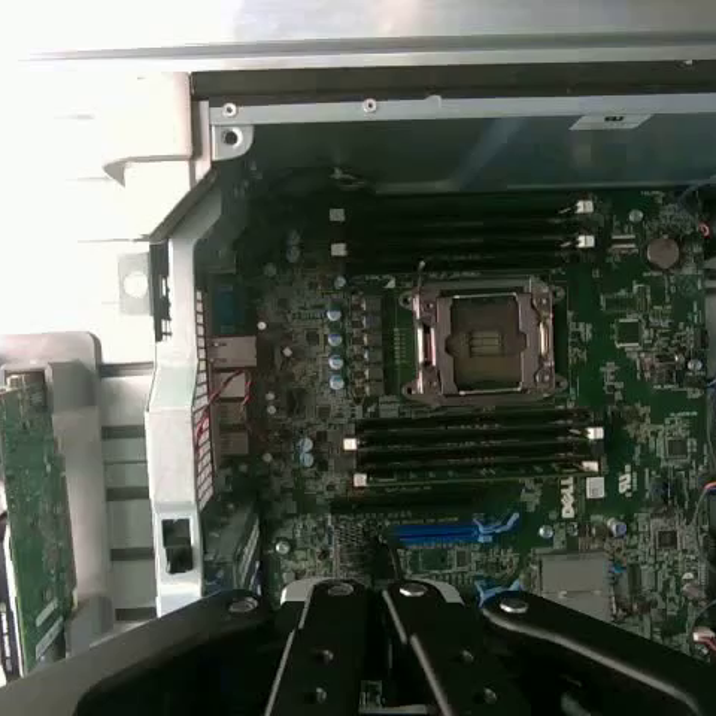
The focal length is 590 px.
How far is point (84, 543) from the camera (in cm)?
37.4
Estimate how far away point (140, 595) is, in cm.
37.9
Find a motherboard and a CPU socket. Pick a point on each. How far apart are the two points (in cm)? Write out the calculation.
Motherboard: at (457, 381), depth ≈ 35.9 cm
CPU socket: at (484, 331), depth ≈ 35.9 cm
Offset across the image ≈ 3.4 cm
Depth offset = 35.9 − 35.9 = 0.0 cm
Total distance = √(offset across the image² + depth offset²) = √(3.4² + 0.0²) = 3.4 cm
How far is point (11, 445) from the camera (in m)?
0.295
